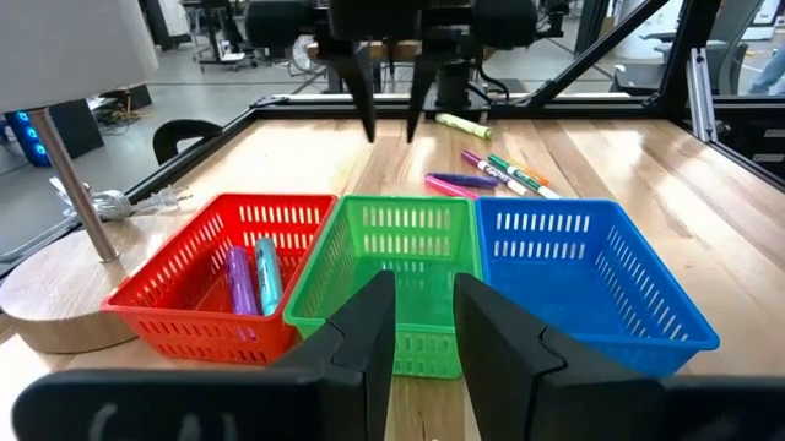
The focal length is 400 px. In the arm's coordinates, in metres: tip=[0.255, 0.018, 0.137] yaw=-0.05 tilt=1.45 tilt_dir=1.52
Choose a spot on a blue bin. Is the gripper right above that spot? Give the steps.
Blue bin: at (589, 276)
Spot straight below the gripper: below the image
Error right in the image ≈ 0.147 m
Error up in the image ≈ 0.185 m
Image right, in the arm's axes = (cos(yaw), sin(yaw)) = (cos(-0.05), sin(-0.05)) = (0.999, -0.050)
Image up, in the arm's axes = (-sin(yaw), cos(yaw)) = (0.050, 0.999)
Move = error right · image right + error up · image up = 0.147 · (0.999, -0.050) + 0.185 · (0.050, 0.999) = (0.156, 0.177) m
New position = tip + move = (0.255, 0.018) + (0.156, 0.177) = (0.411, 0.195) m
Length of the move = √(0.156² + 0.177²) = 0.236 m
Lined up (within 0.02 m)? 0.236 ≥ 0.02, so no
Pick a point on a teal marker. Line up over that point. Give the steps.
Teal marker: at (266, 272)
Spot straight below the gripper: below the image
Error right in the image ≈ -0.115 m
Error up in the image ≈ 0.171 m
Image right, in the arm's axes = (cos(yaw), sin(yaw)) = (cos(-0.05), sin(-0.05)) = (0.999, -0.050)
Image up, in the arm's axes = (-sin(yaw), cos(yaw)) = (0.050, 0.999)
Move = error right · image right + error up · image up = -0.115 · (0.999, -0.050) + 0.171 · (0.050, 0.999) = (-0.106, 0.177) m
New position = tip + move = (0.255, 0.018) + (-0.106, 0.177) = (0.149, 0.195) m
Length of the move = √((-0.106)² + 0.177²) = 0.206 m
Already lined up (within 0.02 m)? 0.206 ≥ 0.02, so no
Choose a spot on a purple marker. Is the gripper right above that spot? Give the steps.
Purple marker: at (237, 281)
Spot straight below the gripper: below the image
Error right in the image ≈ -0.136 m
Error up in the image ≈ 0.164 m
Image right, in the arm's axes = (cos(yaw), sin(yaw)) = (cos(-0.05), sin(-0.05)) = (0.999, -0.050)
Image up, in the arm's axes = (-sin(yaw), cos(yaw)) = (0.050, 0.999)
Move = error right · image right + error up · image up = -0.136 · (0.999, -0.050) + 0.164 · (0.050, 0.999) = (-0.128, 0.171) m
New position = tip + move = (0.255, 0.018) + (-0.128, 0.171) = (0.127, 0.189) m
Length of the move = √((-0.128)² + 0.171²) = 0.214 m
Lined up (within 0.02 m)? 0.214 ≥ 0.02, so no
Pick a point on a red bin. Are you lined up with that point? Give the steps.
Red bin: at (201, 288)
Spot straight below the gripper: below the image
Error right in the image ≈ -0.176 m
Error up in the image ≈ 0.179 m
Image right, in the arm's axes = (cos(yaw), sin(yaw)) = (cos(-0.05), sin(-0.05)) = (0.999, -0.050)
Image up, in the arm's axes = (-sin(yaw), cos(yaw)) = (0.050, 0.999)
Move = error right · image right + error up · image up = -0.176 · (0.999, -0.050) + 0.179 · (0.050, 0.999) = (-0.167, 0.188) m
New position = tip + move = (0.255, 0.018) + (-0.167, 0.188) = (0.088, 0.206) m
Length of the move = √((-0.167)² + 0.188²) = 0.251 m
Lined up (within 0.02 m)? 0.251 ≥ 0.02, so no
